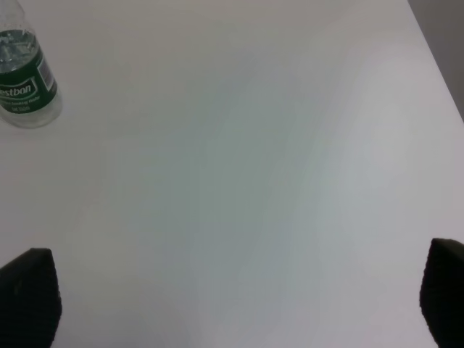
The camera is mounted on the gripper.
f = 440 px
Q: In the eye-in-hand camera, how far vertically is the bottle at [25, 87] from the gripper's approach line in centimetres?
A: up: 0.6 cm
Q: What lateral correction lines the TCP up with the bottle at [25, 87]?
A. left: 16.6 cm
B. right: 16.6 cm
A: A
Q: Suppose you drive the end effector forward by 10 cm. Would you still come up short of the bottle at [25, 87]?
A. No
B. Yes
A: B
